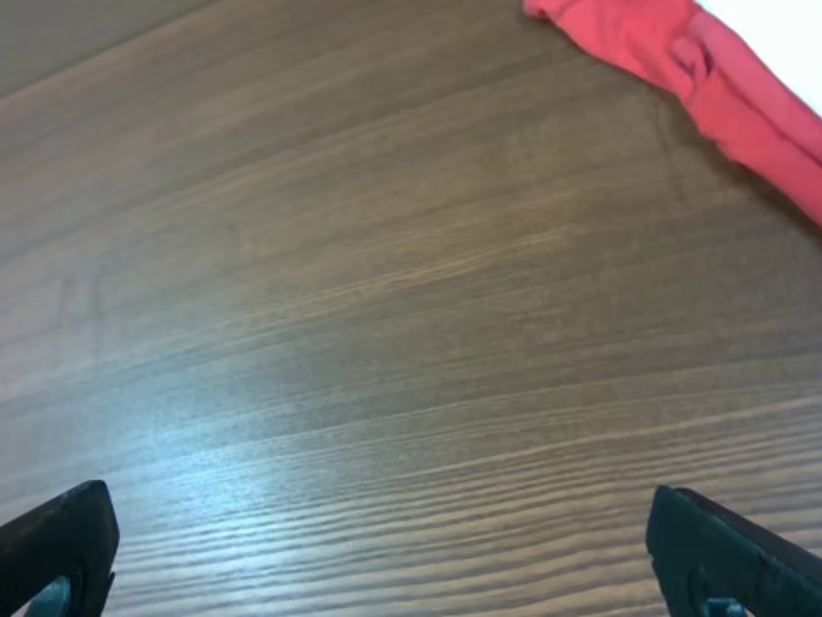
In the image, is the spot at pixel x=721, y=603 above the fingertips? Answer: no
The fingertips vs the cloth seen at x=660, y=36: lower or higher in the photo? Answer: lower
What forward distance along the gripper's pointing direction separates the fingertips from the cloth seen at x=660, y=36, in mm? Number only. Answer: 338
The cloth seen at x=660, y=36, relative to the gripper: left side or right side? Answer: right
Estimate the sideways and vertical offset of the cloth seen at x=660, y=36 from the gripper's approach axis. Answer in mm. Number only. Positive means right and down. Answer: [175, -83]
